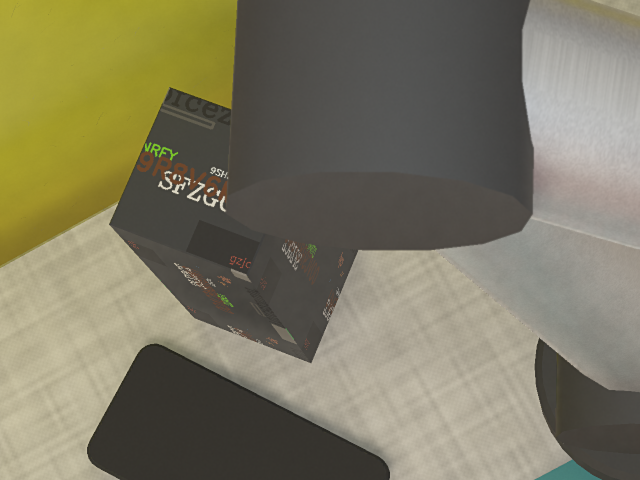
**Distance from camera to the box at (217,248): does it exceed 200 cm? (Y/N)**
N.

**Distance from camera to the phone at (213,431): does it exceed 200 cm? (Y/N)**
N.

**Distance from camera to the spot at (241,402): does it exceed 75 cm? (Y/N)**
Y.

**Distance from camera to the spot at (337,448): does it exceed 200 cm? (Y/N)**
N.

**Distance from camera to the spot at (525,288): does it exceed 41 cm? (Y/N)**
Y.

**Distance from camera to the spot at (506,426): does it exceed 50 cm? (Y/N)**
Y.

